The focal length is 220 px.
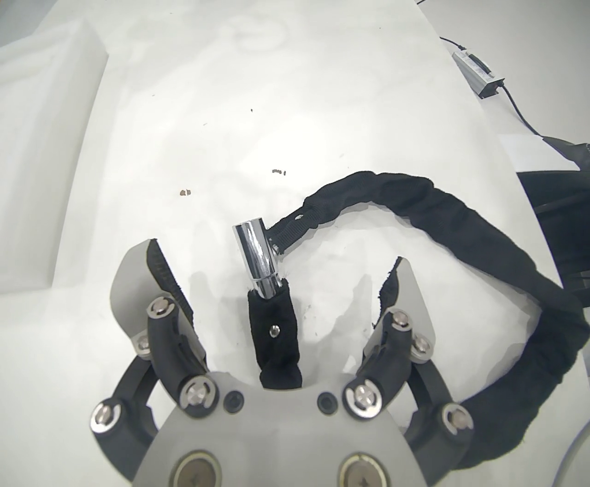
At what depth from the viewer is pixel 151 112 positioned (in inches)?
8.60

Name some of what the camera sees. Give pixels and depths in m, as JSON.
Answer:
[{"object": "lock", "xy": [256, 252], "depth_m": 0.127}]

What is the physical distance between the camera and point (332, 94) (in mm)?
217

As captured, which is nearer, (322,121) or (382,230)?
(382,230)

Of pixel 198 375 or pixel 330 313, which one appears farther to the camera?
pixel 330 313

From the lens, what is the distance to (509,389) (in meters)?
0.118

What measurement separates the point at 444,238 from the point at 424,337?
0.352 feet

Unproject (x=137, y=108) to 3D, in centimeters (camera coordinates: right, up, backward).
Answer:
(-15.2, 14.6, -22.1)

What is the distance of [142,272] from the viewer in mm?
91

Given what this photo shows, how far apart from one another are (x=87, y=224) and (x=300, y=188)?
7.20 inches

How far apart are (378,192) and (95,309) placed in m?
0.225

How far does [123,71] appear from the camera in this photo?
0.798 ft

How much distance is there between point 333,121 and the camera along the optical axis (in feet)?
0.673

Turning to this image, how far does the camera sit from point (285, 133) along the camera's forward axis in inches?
7.96

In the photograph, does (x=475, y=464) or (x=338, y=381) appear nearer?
(x=338, y=381)

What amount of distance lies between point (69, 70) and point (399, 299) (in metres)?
0.352

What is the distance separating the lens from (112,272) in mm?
165

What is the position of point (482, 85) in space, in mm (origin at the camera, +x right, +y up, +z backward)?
(964, 782, -967)
